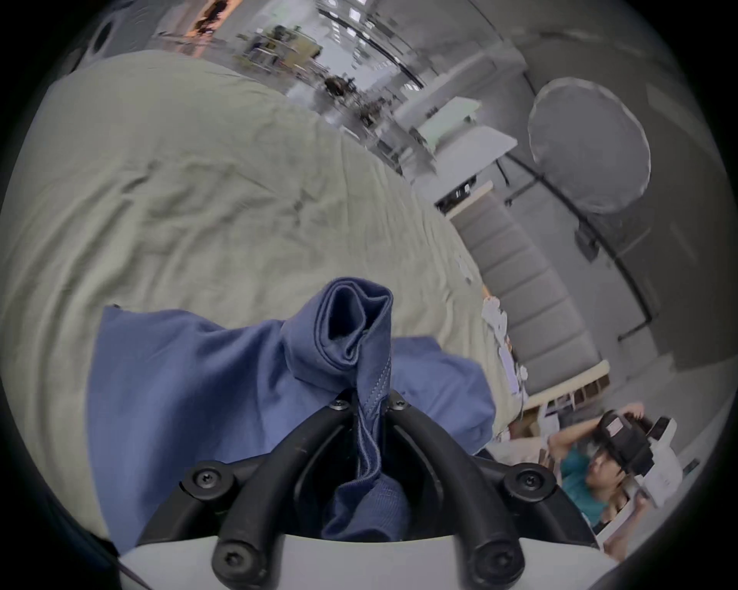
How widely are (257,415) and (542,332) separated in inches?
39.66

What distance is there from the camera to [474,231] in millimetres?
1109

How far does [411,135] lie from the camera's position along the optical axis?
2800 mm

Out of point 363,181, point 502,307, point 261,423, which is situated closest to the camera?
point 261,423

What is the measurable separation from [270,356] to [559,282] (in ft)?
3.517

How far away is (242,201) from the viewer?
0.210 m

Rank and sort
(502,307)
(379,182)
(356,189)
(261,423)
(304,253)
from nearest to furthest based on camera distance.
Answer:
(261,423)
(304,253)
(356,189)
(379,182)
(502,307)

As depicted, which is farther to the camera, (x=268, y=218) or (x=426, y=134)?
(x=426, y=134)

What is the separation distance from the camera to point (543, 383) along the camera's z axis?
0.665 metres

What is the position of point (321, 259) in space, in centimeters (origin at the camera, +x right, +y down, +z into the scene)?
(-5.8, -4.5, 26.0)

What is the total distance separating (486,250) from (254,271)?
44.42 inches

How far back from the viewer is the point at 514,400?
541 millimetres

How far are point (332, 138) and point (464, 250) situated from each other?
0.820 meters

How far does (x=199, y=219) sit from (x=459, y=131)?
4411 mm

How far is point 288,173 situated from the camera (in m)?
0.305

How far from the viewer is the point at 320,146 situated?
47.5 cm

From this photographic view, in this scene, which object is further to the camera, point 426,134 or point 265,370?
point 426,134

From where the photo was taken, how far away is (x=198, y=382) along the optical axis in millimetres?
102

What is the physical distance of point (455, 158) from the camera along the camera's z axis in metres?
2.762

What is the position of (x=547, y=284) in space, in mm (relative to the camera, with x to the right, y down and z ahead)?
(781, -50, 750)

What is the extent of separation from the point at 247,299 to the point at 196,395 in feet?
0.294

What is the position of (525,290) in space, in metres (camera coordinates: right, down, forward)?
(0.702, -0.022, 0.826)

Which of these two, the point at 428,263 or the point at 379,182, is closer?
the point at 428,263
